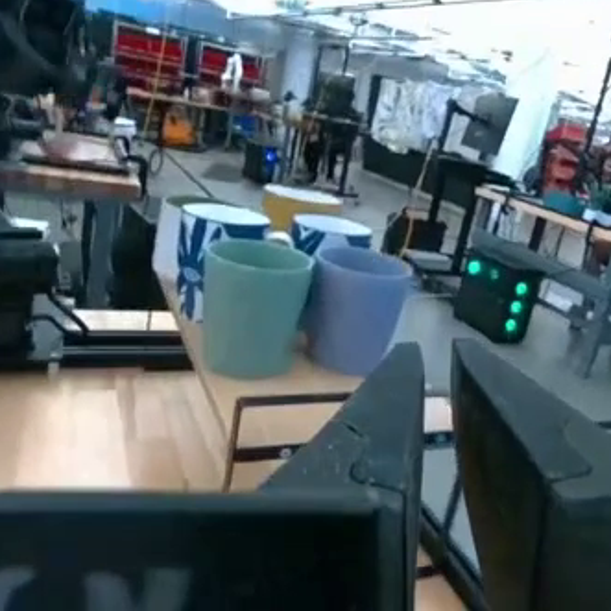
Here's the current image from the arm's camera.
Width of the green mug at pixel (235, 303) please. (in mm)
77
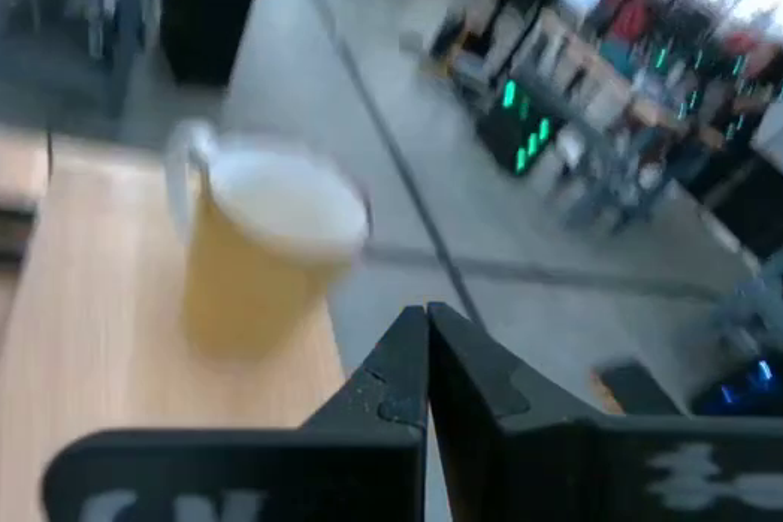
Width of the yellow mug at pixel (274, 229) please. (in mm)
107
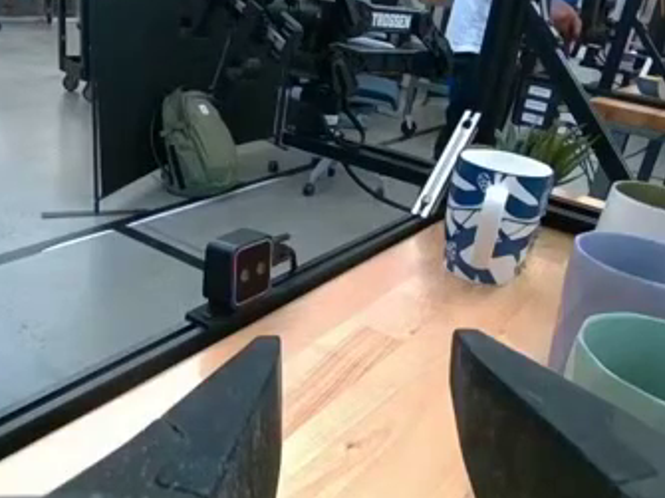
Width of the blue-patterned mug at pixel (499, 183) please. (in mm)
85
